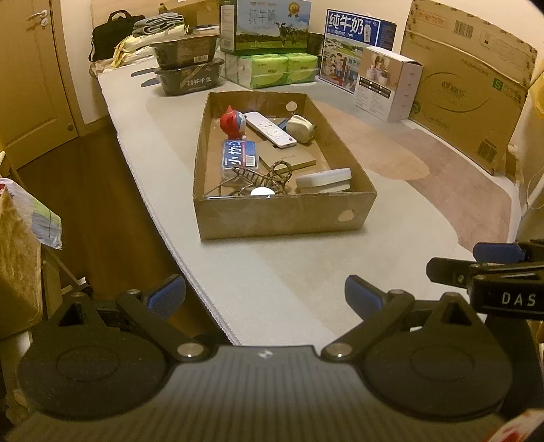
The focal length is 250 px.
If you put the white product box @ 388,85 next to the cream charger plug on a table, which would be longer?
=> The white product box.
So if the cream charger plug @ 299,128 were to go to where the blue packet @ 239,155 is, what's that move in the camera's left/right, up/down and forward/back? Roughly is fine.
=> Left by 10 cm, then down by 7 cm, then back by 7 cm.
How does the white remote compare with the white block @ 324,179 in distance from the camera? Answer farther or closer.
=> Farther.
